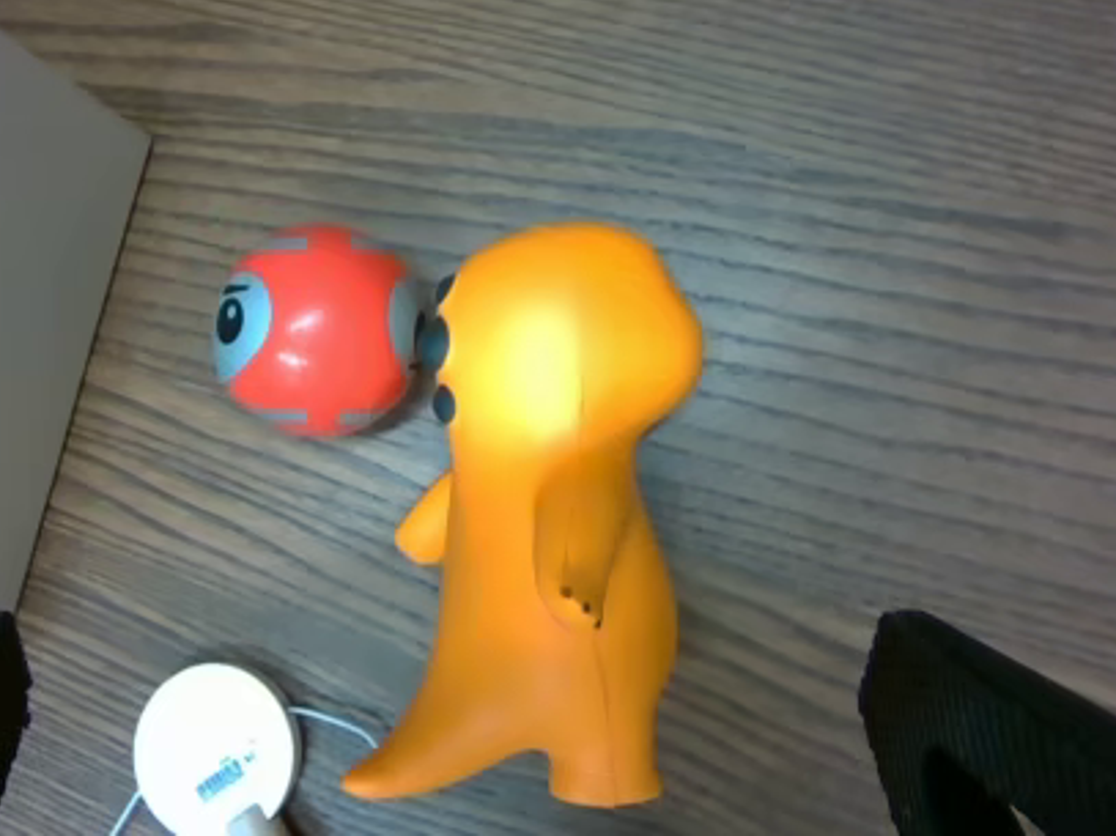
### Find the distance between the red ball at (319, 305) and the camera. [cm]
Approximately 22.6 cm.

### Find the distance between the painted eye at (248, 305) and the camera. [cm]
Approximately 22.8 cm.

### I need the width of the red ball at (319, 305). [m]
Approximately 0.053 m.

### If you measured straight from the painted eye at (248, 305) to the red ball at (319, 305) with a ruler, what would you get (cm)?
Approximately 1.9 cm.

